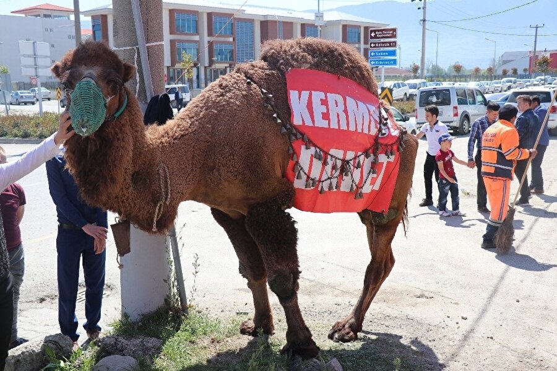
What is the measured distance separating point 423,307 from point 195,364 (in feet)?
8.56

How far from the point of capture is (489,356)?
15.8 feet

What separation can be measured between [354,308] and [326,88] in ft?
6.86

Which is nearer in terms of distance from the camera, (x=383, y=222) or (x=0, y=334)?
(x=0, y=334)

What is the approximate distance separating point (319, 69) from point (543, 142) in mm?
9261

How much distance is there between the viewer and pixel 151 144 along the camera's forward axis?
3.83 m

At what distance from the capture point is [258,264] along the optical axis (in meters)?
4.88

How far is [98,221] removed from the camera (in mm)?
4969

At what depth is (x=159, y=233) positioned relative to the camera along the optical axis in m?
3.94

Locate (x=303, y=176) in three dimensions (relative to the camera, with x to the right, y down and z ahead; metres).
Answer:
(0.20, -0.07, 4.45)

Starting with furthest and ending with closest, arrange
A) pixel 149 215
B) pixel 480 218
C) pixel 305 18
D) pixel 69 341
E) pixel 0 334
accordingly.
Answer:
pixel 305 18 → pixel 480 218 → pixel 69 341 → pixel 149 215 → pixel 0 334

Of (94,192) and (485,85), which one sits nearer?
(94,192)

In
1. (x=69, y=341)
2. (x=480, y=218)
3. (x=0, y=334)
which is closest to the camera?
(x=0, y=334)

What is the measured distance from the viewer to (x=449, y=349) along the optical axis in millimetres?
4984

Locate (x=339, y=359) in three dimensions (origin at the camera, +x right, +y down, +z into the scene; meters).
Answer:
(0.50, 1.43, 4.64)

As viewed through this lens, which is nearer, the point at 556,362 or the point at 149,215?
the point at 149,215

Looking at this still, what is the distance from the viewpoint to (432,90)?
80.6 feet

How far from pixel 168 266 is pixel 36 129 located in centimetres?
2249

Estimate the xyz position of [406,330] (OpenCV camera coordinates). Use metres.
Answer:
(1.22, 1.38, 5.37)

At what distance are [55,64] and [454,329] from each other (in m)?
4.17

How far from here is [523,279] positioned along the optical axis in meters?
6.83

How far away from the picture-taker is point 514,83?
6950cm

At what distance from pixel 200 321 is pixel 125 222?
171 centimetres
